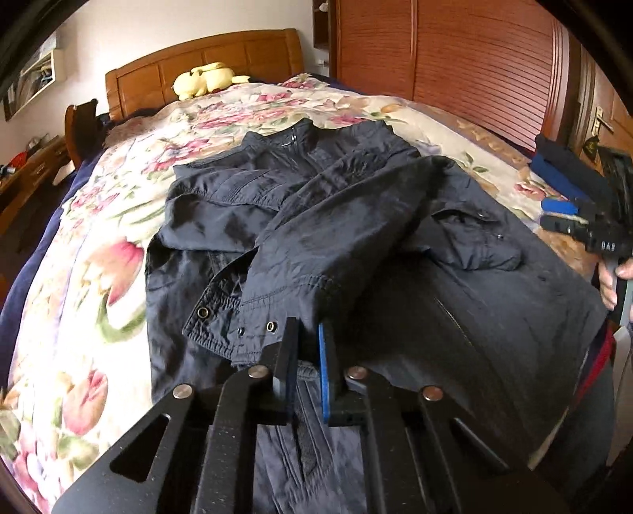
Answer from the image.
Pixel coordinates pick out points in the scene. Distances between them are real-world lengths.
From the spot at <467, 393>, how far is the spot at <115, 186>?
80.1 centimeters

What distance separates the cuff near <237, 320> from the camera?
18.9 centimeters

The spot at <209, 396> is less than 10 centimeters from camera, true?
yes

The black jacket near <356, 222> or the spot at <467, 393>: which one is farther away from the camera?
the black jacket near <356, 222>

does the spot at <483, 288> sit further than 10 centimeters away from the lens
yes

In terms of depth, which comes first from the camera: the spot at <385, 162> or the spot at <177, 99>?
the spot at <385, 162>

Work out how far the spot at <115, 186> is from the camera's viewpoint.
48.5 centimeters

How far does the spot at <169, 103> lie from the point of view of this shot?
117.0 centimeters

